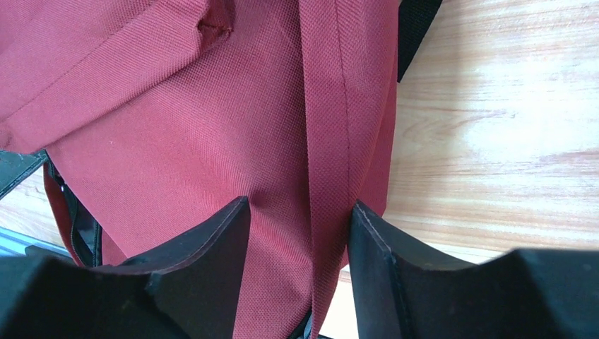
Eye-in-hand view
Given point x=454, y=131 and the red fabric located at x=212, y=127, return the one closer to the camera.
red fabric located at x=212, y=127
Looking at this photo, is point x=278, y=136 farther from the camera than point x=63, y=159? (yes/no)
no
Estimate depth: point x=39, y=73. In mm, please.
175
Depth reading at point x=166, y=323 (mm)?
60
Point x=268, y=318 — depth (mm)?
160
